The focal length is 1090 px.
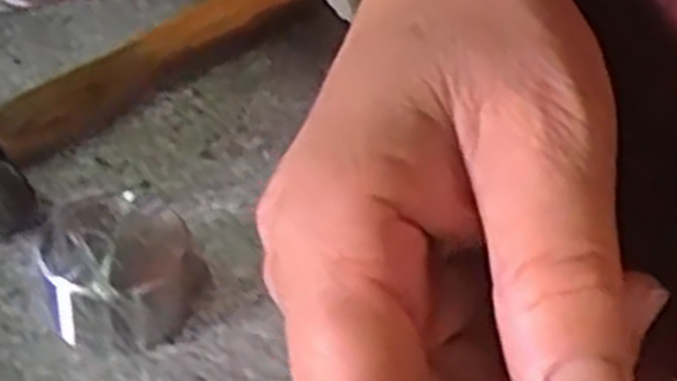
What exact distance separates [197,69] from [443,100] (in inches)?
6.05

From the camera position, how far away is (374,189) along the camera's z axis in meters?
0.18

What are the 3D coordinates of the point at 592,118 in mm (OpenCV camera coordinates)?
(43, -12, 187)

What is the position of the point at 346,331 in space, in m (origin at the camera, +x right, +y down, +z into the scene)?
(0.001, 0.022, 0.170)

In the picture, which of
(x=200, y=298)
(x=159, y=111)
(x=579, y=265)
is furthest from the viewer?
(x=159, y=111)

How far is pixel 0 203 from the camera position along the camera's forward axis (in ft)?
0.86

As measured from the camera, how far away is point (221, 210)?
0.29 meters

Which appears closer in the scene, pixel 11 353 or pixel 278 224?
pixel 278 224

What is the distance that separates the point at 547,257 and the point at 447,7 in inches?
2.07

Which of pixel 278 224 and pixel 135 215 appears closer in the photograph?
pixel 278 224

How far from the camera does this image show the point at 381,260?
0.17 meters

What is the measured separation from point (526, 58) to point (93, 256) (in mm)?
111

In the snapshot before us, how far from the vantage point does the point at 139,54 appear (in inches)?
12.35

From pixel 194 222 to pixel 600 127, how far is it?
0.419ft

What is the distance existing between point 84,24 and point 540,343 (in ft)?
0.75

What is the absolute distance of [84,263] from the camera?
0.801ft

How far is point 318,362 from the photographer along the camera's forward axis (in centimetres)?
17.1

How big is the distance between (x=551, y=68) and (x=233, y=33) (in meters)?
0.17

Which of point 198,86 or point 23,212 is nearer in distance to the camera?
point 23,212

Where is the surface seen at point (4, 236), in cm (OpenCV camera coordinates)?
(-8.2, 1.1, 26.8)

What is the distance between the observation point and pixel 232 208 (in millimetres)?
289

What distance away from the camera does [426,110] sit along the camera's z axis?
18.8 cm

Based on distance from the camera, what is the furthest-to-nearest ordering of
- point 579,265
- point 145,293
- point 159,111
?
point 159,111, point 145,293, point 579,265
